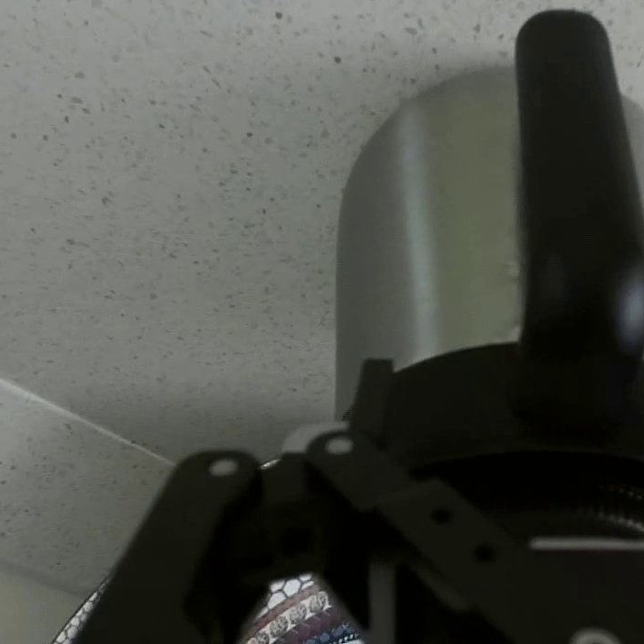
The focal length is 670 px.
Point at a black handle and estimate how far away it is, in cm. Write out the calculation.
Pixel: (585, 237)
Edges: (521, 215), (643, 214)
Size in pixels = sqrt((643 - 521)^2 + (215 - 214)^2) = 122 px
Real size ≈ 2.7 cm
Distance = focal length * real size / size in pixels = 670 * 2.7 / 122 = 14.8 cm
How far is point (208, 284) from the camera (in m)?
0.366
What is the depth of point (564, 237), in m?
0.144
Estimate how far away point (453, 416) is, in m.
0.165
